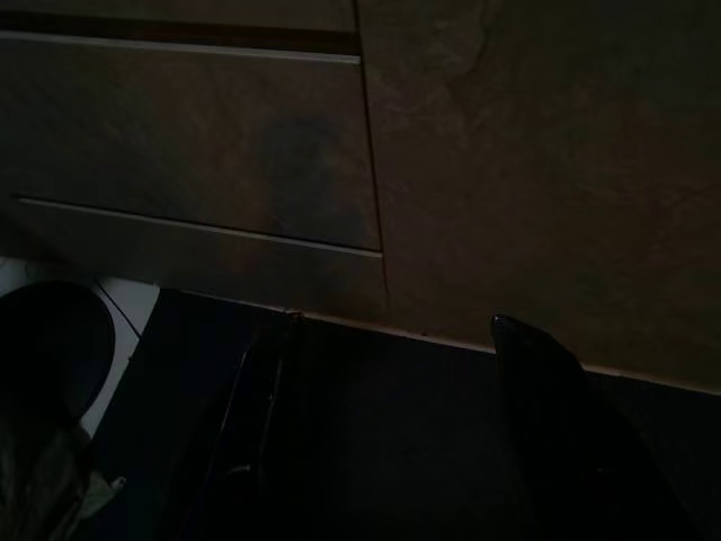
Depth of the surface at [130, 158] from the viewer?
0.428 meters
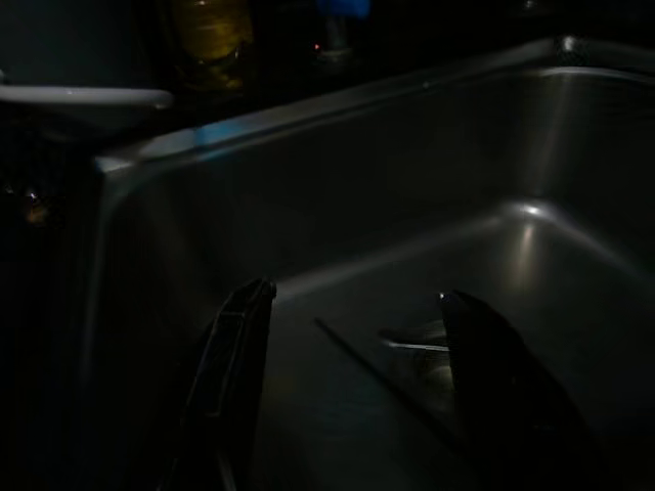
Depth of the surface at [342, 395] from the viewer?
0.385 meters
